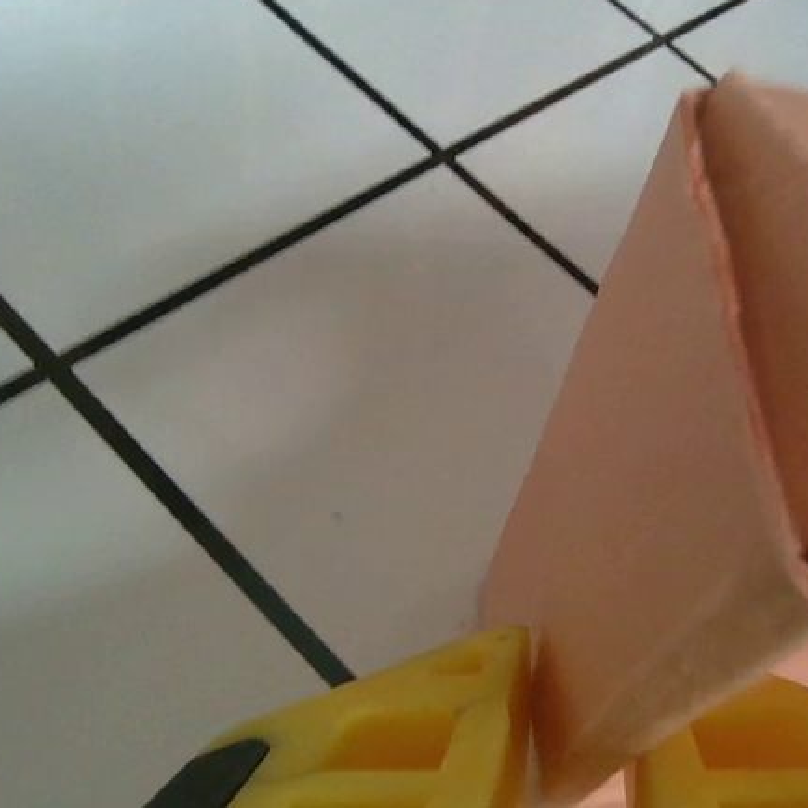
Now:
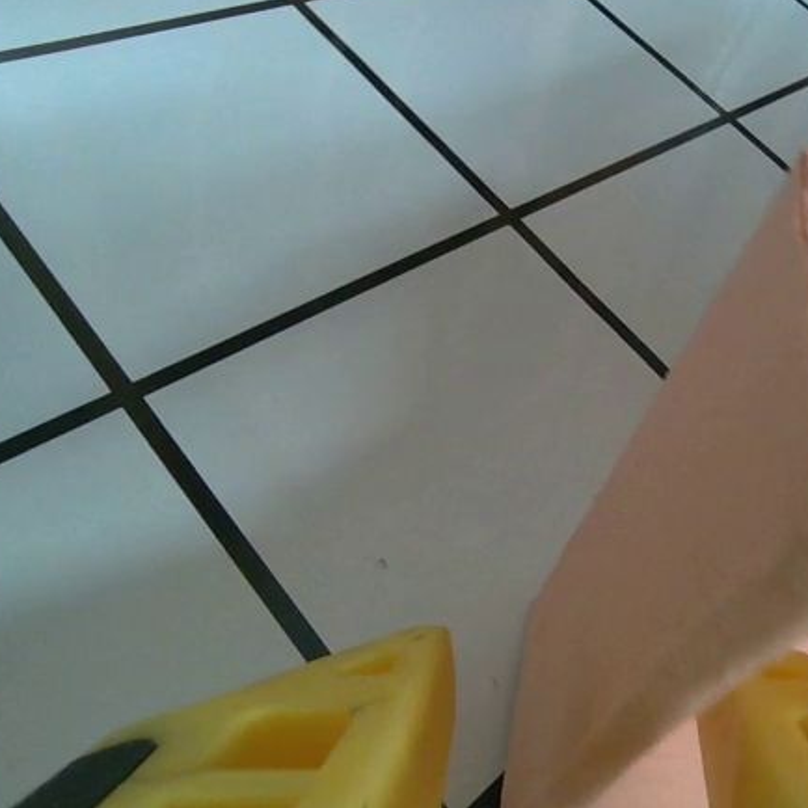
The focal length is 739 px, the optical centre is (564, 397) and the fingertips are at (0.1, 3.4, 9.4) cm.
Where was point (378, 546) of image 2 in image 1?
[341, 519]
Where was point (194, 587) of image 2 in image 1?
[167, 574]
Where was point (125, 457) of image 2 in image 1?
[64, 437]
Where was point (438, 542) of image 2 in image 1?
[400, 507]
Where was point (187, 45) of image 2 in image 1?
out of view
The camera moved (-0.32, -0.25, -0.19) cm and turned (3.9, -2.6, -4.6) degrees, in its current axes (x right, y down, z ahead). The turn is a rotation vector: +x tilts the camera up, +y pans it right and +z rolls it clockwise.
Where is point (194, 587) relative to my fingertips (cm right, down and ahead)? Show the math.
Same point in image 1: (167, 574)
Lens distortion: small
Without the rotation = (167, 574) rotated by (-3.9, 2.6, 4.6) degrees = (188, 592)
Parallax in x = 188 - 194 = -6 px, too small to triangulate
Depth by eye ≈ 12.6 cm
Right of the camera = (x - centre x) * depth / focal length = (194 - 564) * 12.6 / 739 = -6.3 cm
Down from the camera = (y - centre y) * depth / focal length = (587 - 397) * 12.6 / 739 = 3.2 cm
From the fingertips = (right, down, depth) - fingertips = (-6.3, 3.2, 12.6) - (0.1, 3.4, 9.4) = (-6.4, -0.2, 3.2) cm
Between the fingers? no
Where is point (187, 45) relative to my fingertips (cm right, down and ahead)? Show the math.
Same point in image 1: out of view, so can't triangulate
Depth by eye ≈ 19.5 cm
Right of the camera ≈ -10.1 cm
Down from the camera ≈ -9.4 cm
From the fingertips = (right, down, depth) - fingertips = (-10.1, -9.4, 19.5) - (0.1, 3.4, 9.4) = (-10.2, -12.8, 10.1) cm
Between the fingers? no
